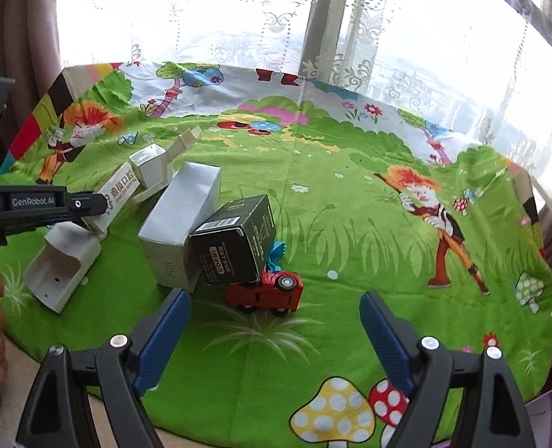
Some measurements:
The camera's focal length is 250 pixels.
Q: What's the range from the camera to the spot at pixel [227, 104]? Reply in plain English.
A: The spot at pixel [227, 104] has a depth from the camera of 47.5 centimetres.
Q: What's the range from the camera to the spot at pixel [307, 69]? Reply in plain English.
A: The spot at pixel [307, 69] has a depth from the camera of 50.1 centimetres.
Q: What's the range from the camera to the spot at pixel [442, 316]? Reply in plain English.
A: The spot at pixel [442, 316] has a depth from the camera of 19.9 centimetres.
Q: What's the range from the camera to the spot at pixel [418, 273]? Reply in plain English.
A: The spot at pixel [418, 273] has a depth from the camera of 23.4 centimetres.
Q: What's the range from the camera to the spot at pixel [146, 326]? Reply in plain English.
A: The spot at pixel [146, 326] has a depth from the camera of 7.9 centimetres.
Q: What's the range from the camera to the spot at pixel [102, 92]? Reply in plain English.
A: The spot at pixel [102, 92] has a depth from the camera of 35.3 centimetres.
